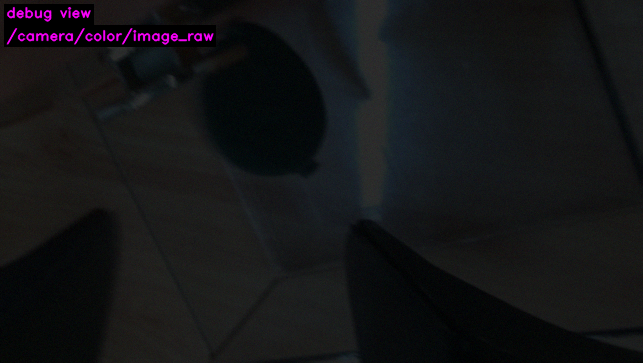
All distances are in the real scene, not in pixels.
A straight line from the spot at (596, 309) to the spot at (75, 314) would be 195 mm long.
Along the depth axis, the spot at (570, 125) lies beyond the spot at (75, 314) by 105 mm.
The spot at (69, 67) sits 108 mm from the camera.
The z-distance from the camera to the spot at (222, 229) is 295 mm.
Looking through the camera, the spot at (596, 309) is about 240 mm away.
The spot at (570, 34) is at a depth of 207 mm.
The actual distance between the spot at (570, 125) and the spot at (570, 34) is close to 31 mm.
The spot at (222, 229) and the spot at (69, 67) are 193 mm apart.
